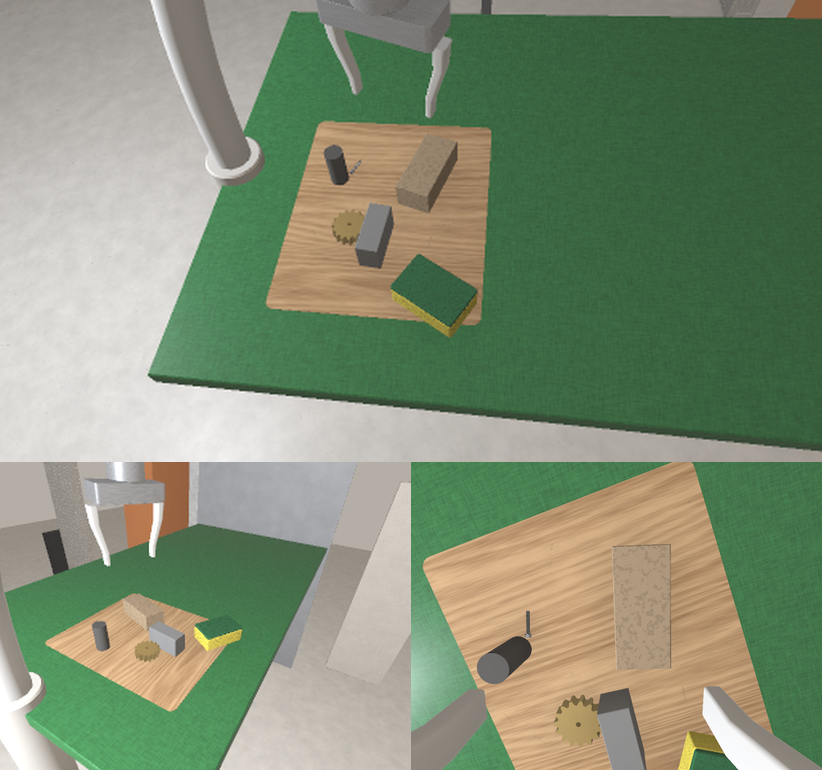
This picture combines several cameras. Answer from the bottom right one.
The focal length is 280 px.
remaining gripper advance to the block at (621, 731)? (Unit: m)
0.123 m.

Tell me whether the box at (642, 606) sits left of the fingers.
No.

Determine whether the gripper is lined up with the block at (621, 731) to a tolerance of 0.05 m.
No.

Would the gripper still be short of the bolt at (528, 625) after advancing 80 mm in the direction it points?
Yes.

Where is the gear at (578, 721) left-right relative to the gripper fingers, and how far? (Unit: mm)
Left: 30 mm.

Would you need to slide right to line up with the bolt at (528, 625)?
No.

